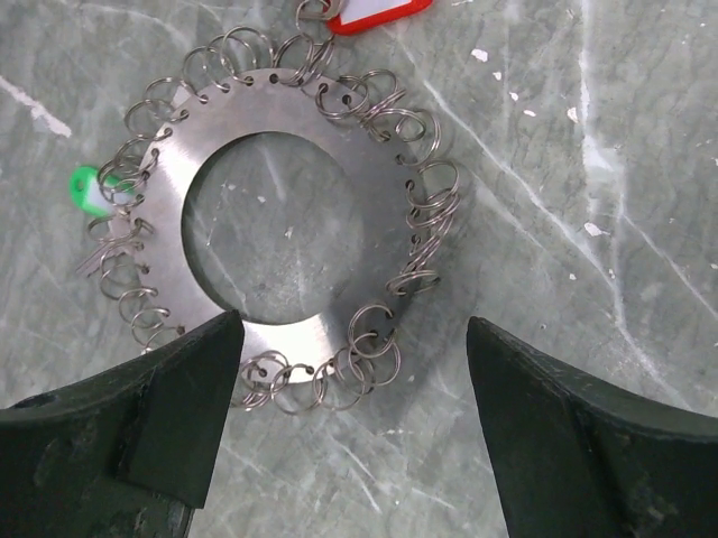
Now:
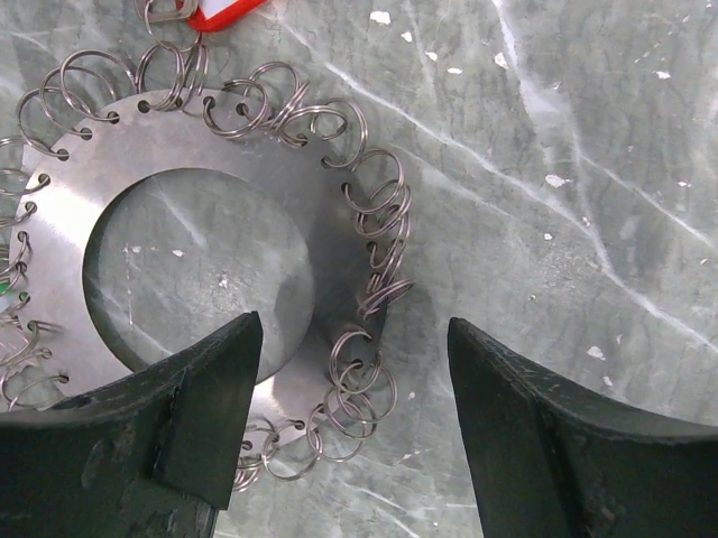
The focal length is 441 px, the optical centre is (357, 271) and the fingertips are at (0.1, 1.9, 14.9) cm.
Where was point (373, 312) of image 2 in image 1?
[400, 294]
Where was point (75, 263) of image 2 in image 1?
[184, 184]
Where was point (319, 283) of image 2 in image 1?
[363, 256]
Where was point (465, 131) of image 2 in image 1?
[523, 165]
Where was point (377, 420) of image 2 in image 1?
[375, 384]
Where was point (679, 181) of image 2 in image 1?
[711, 262]
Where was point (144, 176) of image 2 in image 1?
[256, 131]
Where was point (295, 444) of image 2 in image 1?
[301, 386]
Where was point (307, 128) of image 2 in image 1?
[393, 128]
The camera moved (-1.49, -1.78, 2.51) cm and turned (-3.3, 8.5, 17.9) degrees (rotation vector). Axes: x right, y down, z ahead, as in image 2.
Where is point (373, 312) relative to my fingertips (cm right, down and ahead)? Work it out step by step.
Match in image 1: (400, 294)
Lens distortion: small
Corrected for the turn = (400, 294) rotated by (3.3, -8.5, -17.9) degrees = (336, 265)
Disparity in y = 265 - 312 = -47 px
Pixels from centre = 265 - 271 = -6 px
Depth = (focal length * move down - pixels from centre * move ahead) / disparity = (441 * (-1.78) - (-6) * 2.51) / (-47) = (-784.98 - (-15.06)) / (-47) = -769.92 / (-47) = 16.4 cm
Right of the camera = (x - centre x) * depth / focal length = (373 - 357) * 16.4 / 441 = 0.6 cm
Down from the camera = (y - centre y) * depth / focal length = (312 - 271) * 16.4 / 441 = 1.5 cm
From the fingertips = (right, down, depth) - fingertips = (0.6, 1.5, 16.4) - (0.1, 1.9, 14.9) = (0.5, -0.4, 1.5) cm
If I closed now, would that point be between the fingertips? maybe
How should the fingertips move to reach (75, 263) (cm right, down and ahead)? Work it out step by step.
Match in image 1: (184, 184)
Lens distortion: small
Corrected for the turn = (184, 184) rotated by (3.3, -8.5, -17.9) degrees = (77, 223)
Disparity in y = 223 - 263 = -40 px
Pixels from centre = 223 - 271 = -48 px
Depth = (focal length * move down - pixels from centre * move ahead) / disparity = (441 * (-1.78) - (-48) * 2.51) / (-40) = (-784.98 - (-120.48)) / (-40) = -664.5 / (-40) = 16.6 cm
Right of the camera ~ -10.8 cm
Down from the camera ~ -0.3 cm
From the fingertips = (right, down, depth) - fingertips = (-10.8, -0.3, 16.6) - (0.1, 1.9, 14.9) = (-10.9, -2.2, 1.7) cm
If I closed now, would that point be between the fingertips? no
